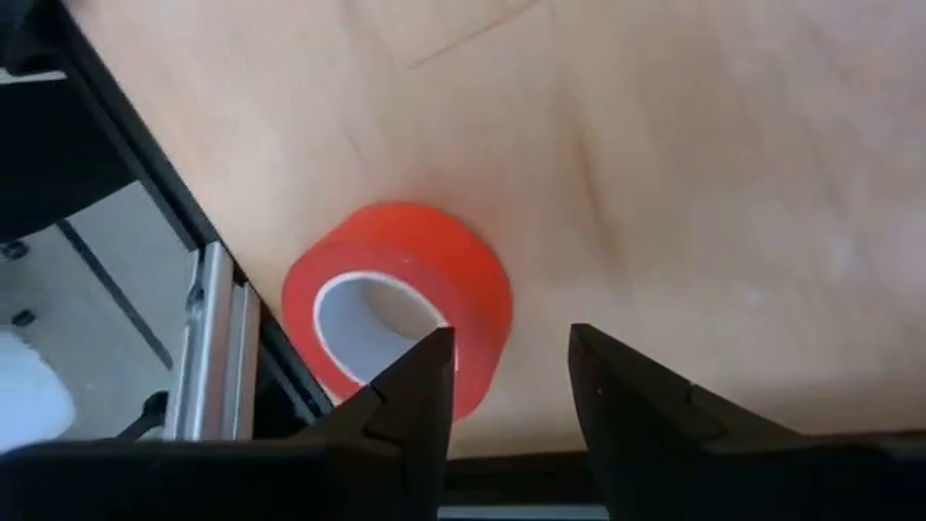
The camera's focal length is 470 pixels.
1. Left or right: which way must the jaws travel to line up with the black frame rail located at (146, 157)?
left
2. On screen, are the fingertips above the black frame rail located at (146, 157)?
no
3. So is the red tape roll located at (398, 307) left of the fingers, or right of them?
left
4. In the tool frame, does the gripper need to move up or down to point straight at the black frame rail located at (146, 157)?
up
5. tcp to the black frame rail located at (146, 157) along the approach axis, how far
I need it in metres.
0.058 metres
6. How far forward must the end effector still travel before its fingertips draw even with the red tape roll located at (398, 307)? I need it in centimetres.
3.7 centimetres
